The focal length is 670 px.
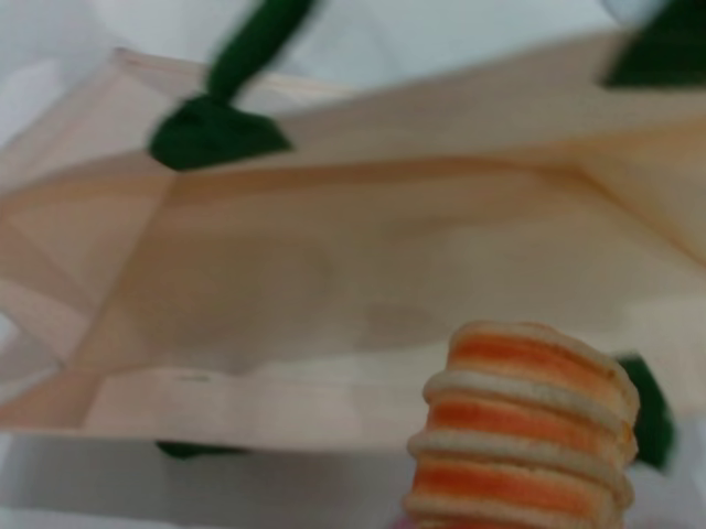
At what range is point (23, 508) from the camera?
0.908 feet

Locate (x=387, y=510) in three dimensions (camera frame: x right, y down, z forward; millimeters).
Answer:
(12, 105, 288)

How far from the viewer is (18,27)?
421mm

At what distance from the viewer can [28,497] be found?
0.917 ft

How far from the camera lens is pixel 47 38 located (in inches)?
16.54

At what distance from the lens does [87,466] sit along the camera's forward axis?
0.287 m

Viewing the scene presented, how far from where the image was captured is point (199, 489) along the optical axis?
0.936 ft

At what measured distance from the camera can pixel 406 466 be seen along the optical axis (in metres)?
0.299

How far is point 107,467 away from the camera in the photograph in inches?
11.32

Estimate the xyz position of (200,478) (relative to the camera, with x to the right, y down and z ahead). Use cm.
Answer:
(-6.9, 9.1, 28.8)

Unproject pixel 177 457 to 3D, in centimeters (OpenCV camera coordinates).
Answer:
(-7.9, 8.2, 28.8)

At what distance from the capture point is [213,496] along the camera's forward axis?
284mm
